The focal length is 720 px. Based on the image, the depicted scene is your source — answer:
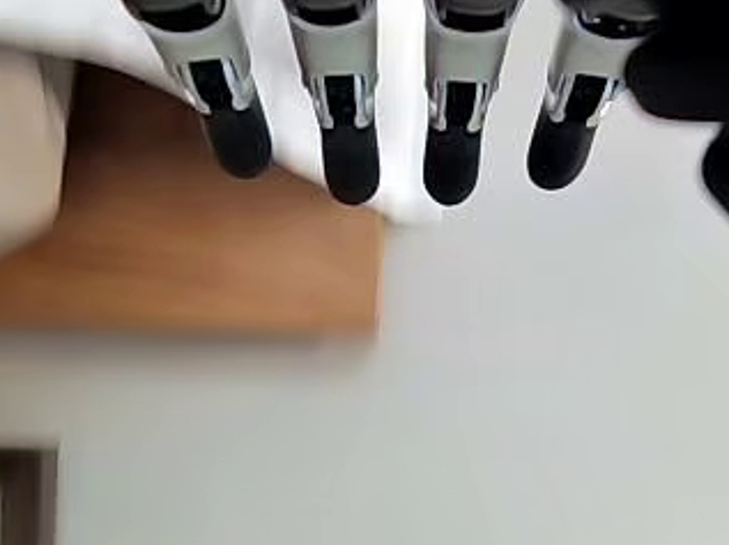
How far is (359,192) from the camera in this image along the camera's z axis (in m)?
0.198

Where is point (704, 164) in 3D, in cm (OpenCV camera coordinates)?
(3.5, -1.1, 7.3)

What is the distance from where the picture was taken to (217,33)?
13.8 cm

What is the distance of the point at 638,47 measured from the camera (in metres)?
0.069

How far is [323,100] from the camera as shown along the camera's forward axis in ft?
0.549

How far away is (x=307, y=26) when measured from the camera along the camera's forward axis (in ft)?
0.481

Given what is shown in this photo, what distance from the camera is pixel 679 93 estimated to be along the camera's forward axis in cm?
6.5

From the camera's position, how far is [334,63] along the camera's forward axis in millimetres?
156

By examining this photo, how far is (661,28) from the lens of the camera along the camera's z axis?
65 millimetres

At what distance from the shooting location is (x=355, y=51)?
0.153 metres
